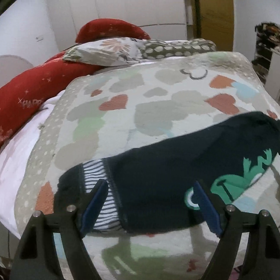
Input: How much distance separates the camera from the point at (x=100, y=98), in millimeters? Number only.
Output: 413
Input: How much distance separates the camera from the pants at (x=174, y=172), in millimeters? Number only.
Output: 173
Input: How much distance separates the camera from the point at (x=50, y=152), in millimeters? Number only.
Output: 292
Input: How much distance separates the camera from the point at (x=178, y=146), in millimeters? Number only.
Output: 204
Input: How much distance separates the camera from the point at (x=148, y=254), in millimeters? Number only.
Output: 128
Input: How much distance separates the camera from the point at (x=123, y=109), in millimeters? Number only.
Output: 338
